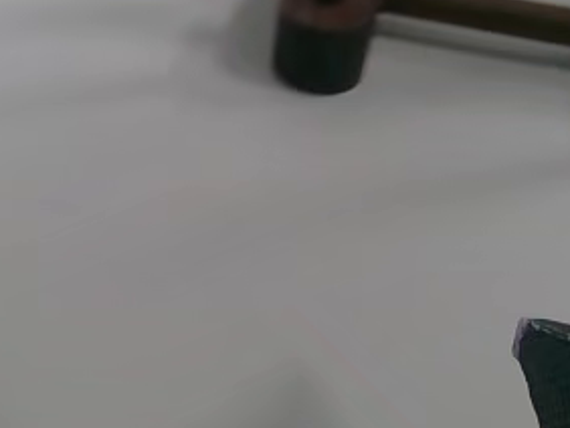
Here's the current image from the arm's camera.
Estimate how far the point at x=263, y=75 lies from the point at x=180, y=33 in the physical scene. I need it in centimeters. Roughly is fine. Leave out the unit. 3
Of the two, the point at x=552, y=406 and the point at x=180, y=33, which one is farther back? point at x=180, y=33
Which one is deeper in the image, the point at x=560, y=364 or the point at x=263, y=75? point at x=263, y=75
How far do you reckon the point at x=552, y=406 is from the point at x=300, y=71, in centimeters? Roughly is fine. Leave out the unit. 12
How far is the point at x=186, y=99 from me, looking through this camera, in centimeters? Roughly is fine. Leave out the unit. 20
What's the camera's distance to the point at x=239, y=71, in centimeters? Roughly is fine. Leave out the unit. 21
